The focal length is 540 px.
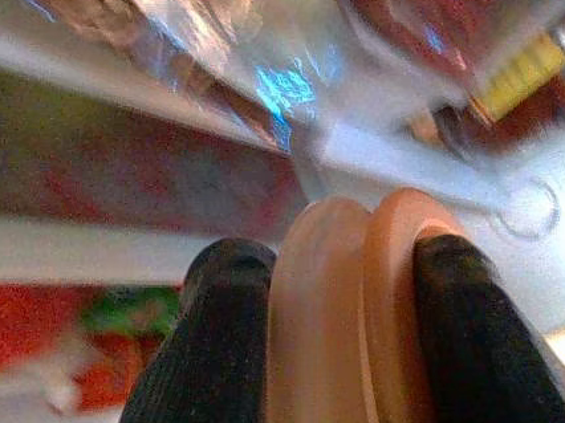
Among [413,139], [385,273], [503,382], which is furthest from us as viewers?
[413,139]

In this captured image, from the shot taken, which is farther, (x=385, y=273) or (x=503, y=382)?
(x=385, y=273)

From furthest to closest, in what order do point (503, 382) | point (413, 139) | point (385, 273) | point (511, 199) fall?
point (511, 199) > point (413, 139) > point (385, 273) > point (503, 382)

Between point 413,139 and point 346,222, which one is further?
point 413,139

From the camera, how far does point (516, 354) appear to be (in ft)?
0.20

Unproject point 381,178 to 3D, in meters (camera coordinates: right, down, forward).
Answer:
(0.063, -0.021, 0.350)

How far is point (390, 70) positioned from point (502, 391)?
0.24 metres

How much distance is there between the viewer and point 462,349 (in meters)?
0.06

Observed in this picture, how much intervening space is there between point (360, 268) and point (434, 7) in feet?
0.73

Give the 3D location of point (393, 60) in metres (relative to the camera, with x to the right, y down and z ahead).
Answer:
(0.056, -0.076, 0.275)

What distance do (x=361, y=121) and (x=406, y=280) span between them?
23.4 centimetres

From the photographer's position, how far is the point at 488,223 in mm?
485

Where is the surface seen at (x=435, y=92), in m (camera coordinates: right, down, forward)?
(0.087, -0.068, 0.308)

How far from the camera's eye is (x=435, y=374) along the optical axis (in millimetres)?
66

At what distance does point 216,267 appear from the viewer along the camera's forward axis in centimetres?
8.4

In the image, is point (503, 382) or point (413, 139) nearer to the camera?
point (503, 382)

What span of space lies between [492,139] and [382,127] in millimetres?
134

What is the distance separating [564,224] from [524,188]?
1.76 inches

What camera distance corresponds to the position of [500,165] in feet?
1.49

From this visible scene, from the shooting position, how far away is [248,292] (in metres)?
0.07

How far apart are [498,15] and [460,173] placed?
0.16m

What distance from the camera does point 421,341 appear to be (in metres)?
0.07

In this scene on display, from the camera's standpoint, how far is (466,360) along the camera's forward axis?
6.2 centimetres
